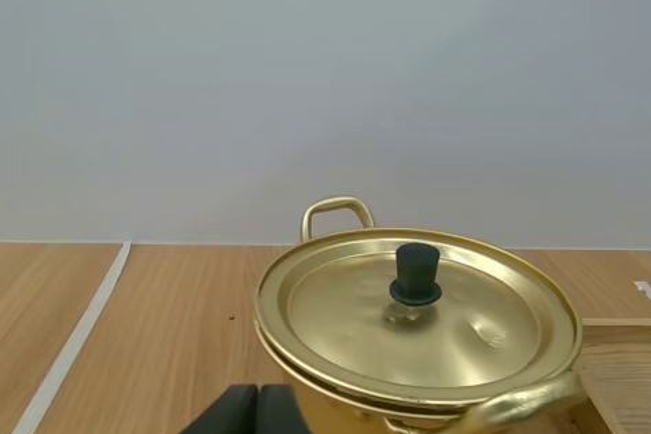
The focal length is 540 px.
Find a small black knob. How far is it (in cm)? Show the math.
Pixel: (415, 289)
Endpoints: (416, 243), (416, 305)
Size in pixels = 305 - 243 = 62 px
Actual size: about 3.2 cm
Distance from the camera = focal length * actual size / size in pixels = 540 * 3.2 / 62 = 27.9 cm
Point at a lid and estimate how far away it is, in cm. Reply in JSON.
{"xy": [400, 316], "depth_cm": 27.3}
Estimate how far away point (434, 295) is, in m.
0.283
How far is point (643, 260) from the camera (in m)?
0.494
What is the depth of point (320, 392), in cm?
23.5
